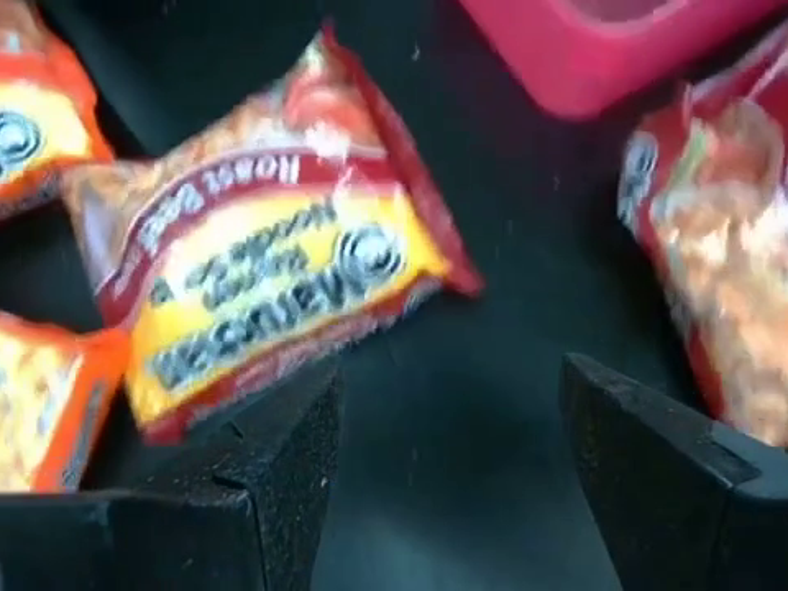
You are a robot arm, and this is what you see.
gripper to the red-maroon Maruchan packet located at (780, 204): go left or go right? Right.
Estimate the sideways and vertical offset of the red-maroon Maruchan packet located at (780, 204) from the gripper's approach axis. Right: 3.9 in, then up: 0.9 in.
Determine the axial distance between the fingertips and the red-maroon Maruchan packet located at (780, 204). 2.6 in.
